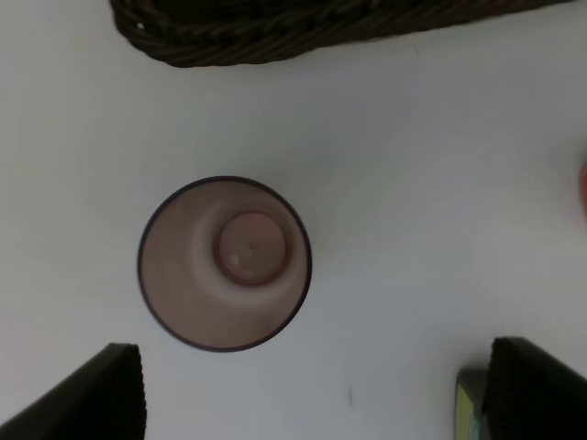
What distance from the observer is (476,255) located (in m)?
0.314

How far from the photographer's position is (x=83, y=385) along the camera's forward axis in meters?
0.099

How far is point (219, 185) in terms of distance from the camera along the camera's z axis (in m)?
0.225

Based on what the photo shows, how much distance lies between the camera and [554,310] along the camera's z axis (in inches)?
12.32

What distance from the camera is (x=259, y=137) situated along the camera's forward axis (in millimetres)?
317

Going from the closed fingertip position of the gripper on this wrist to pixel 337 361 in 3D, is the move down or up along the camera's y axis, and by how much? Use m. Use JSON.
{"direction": "down", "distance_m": 0.048}

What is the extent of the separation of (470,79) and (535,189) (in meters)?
0.071

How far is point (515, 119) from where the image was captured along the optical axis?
312 mm

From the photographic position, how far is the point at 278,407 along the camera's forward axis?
319 mm

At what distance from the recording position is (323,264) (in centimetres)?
31.6

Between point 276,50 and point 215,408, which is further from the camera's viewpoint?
point 215,408

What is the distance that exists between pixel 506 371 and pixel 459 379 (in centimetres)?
21.8

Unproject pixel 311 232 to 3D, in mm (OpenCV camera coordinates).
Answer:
(8, 5, 317)

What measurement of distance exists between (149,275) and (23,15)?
0.197 meters

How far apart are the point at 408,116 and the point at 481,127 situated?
0.041 metres

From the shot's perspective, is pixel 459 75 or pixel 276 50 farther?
pixel 459 75

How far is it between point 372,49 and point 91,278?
20.6 cm

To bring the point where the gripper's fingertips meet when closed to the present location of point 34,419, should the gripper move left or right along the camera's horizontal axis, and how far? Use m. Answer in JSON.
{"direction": "left", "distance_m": 0.045}

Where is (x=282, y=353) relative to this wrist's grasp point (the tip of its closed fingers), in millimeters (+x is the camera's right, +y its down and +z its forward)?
(-12, 44, 194)

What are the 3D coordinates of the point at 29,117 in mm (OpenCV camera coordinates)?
(-152, -60, 320)

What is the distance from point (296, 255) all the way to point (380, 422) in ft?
0.348

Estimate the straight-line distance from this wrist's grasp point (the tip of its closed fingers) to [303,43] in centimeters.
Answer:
18.0

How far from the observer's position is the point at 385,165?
315 mm

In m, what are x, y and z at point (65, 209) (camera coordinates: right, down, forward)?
(-0.132, -0.008, 0.320)
